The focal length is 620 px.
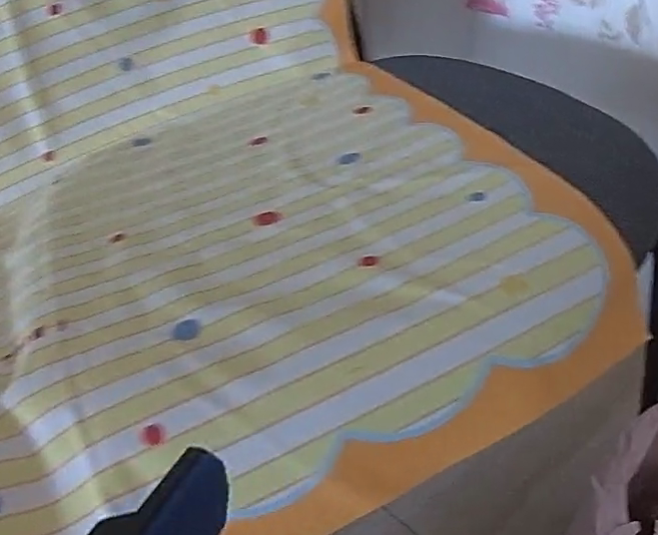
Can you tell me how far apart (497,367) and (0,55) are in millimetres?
419

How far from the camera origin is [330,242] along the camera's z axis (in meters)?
0.337

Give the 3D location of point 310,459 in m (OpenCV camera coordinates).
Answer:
(-0.009, 0.076, 0.241)

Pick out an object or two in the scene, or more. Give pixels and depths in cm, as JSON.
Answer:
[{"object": "grey chair", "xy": [536, 127], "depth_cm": 38.9}, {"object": "striped yellow cloth", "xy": [75, 127], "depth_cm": 44.3}]

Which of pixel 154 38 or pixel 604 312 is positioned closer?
pixel 604 312

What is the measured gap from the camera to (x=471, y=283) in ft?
0.978

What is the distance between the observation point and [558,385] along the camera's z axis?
28.1 cm

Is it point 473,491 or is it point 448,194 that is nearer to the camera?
point 448,194

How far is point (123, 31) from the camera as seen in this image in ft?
1.479

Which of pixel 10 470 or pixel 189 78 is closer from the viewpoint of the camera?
pixel 10 470

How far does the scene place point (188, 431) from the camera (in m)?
0.250

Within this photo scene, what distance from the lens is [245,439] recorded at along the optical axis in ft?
0.806

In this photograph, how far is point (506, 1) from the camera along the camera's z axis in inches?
27.32

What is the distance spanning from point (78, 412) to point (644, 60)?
2.093 feet

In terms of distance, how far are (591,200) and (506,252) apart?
6.6 centimetres

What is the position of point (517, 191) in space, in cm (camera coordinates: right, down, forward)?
(10.7, -4.4, 34.1)

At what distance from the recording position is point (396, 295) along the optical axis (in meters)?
0.298

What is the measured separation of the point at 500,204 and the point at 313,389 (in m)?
0.154
